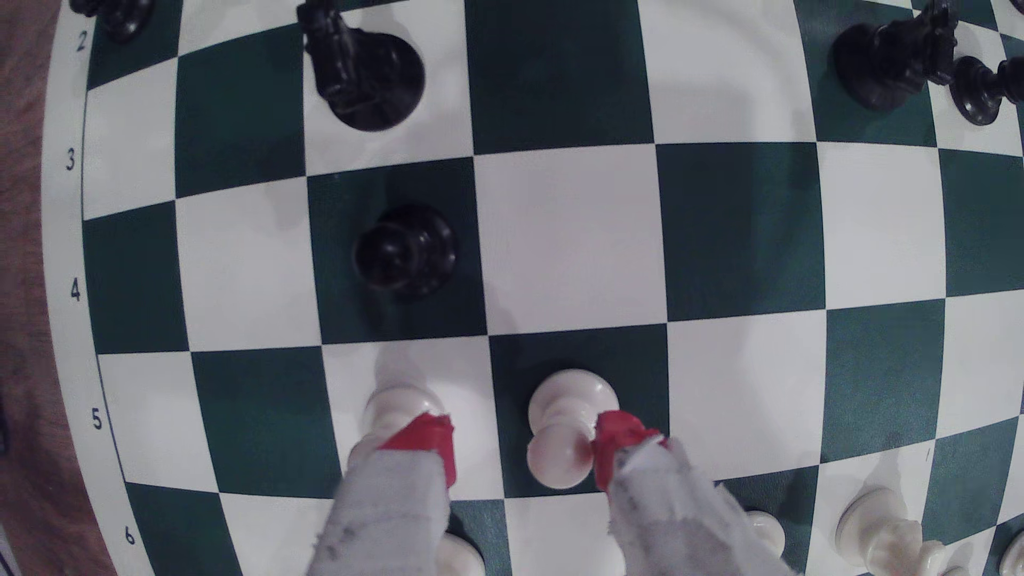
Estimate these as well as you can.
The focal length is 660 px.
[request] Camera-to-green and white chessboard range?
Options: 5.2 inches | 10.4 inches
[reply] 5.2 inches
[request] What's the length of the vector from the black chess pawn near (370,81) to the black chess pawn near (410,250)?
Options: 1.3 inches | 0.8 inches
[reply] 1.3 inches
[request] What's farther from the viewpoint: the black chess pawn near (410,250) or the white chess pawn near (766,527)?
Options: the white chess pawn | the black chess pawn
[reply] the white chess pawn
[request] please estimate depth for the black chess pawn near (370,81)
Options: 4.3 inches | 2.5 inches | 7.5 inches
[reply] 4.3 inches
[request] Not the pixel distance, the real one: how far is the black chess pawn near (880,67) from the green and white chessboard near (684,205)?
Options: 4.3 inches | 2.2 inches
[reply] 2.2 inches
